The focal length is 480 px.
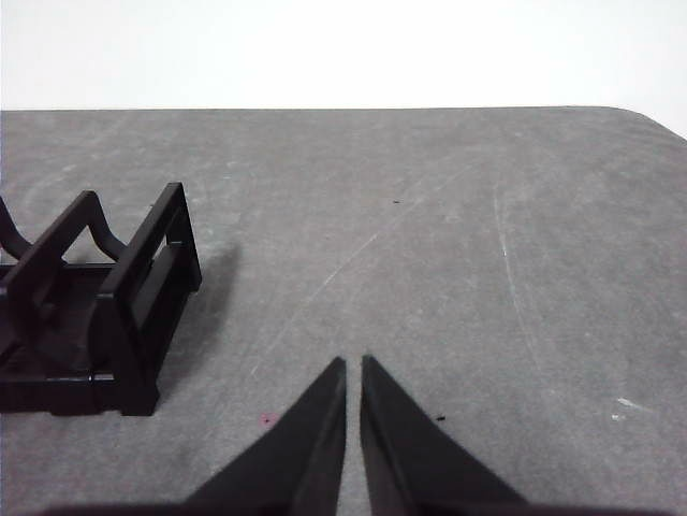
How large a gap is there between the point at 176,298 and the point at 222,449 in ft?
0.361

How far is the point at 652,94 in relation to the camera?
684mm

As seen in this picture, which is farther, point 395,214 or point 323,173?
point 323,173

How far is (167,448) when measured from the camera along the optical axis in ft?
0.779

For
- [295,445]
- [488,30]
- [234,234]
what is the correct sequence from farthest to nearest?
[488,30] → [234,234] → [295,445]

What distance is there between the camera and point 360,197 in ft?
1.522

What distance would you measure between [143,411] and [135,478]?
37mm

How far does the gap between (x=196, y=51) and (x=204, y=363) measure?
0.500 metres

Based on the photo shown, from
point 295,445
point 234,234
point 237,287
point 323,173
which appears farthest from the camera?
point 323,173

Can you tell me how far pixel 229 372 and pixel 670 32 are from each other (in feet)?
2.320

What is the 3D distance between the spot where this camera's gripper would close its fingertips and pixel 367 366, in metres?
0.010

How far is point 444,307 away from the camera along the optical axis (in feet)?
1.074

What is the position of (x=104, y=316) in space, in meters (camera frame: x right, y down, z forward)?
(-0.111, 0.027, 0.218)

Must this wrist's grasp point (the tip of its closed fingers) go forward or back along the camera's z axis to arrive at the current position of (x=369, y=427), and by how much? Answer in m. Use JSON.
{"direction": "back", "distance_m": 0.024}

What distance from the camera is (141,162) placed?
1.729ft

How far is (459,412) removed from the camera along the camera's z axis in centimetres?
25.6

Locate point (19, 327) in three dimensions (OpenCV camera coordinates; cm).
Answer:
(-15.4, 3.3, 22.6)

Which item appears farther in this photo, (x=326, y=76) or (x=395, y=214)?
(x=326, y=76)

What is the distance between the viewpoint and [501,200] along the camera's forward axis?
1.507ft

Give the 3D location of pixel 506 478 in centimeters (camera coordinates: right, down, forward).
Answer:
(7.1, 10.3, 22.6)

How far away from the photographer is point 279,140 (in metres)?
0.589

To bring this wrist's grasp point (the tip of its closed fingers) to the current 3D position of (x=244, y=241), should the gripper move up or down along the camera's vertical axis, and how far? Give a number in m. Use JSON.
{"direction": "up", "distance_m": 0.042}

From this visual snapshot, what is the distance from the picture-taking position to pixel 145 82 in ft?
2.165

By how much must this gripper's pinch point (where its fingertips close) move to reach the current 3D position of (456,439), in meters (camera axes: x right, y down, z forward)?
(0.051, 0.062, 0.120)

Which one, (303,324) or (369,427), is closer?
(369,427)

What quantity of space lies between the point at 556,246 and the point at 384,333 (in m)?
0.177

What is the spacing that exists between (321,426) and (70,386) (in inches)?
8.37
